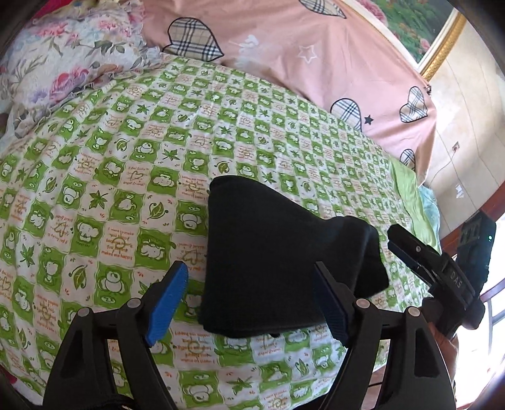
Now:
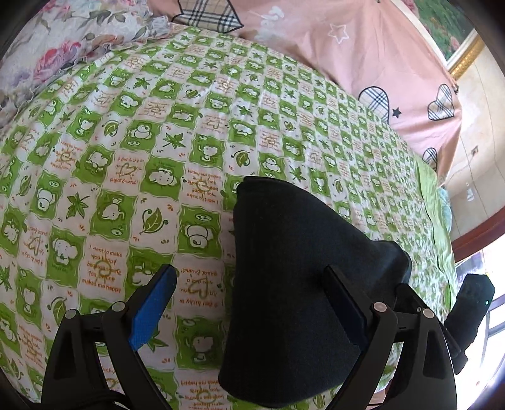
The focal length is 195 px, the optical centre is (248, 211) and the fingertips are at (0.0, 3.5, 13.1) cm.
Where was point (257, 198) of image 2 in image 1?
[223, 190]
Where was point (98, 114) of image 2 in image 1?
[110, 133]
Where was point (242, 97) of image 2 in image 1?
[223, 119]
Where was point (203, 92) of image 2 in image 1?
[191, 116]
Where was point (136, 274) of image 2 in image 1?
[144, 246]
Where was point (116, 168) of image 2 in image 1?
[128, 174]
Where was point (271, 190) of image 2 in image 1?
[234, 184]
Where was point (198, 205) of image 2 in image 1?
[190, 200]
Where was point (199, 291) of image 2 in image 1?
[191, 259]
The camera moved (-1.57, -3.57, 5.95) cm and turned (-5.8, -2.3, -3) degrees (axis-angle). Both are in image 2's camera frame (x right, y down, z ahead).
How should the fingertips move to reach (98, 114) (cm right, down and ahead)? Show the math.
In image 1: (110, 133)
Lens distortion: too large to triangulate
Depth by eye ~ 15.7 cm
Right of the camera ~ -17.8 cm
Down from the camera ~ -11.6 cm
From the fingertips = (right, down, depth) - fingertips = (-17.8, -11.6, 15.7) - (0.0, 3.5, 13.1) = (-17.8, -15.1, 2.6) cm
Would the fingertips close on that exact spot? no
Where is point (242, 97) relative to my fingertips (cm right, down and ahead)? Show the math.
In image 1: (223, 119)
Lens distortion: too large to triangulate
Depth by eye ~ 26.7 cm
Right of the camera ~ -0.9 cm
Down from the camera ~ -17.8 cm
From the fingertips = (right, down, depth) - fingertips = (-0.9, -17.8, 26.7) - (0.0, 3.5, 13.1) = (-0.9, -21.3, 13.6) cm
Would the fingertips close on that exact spot? no
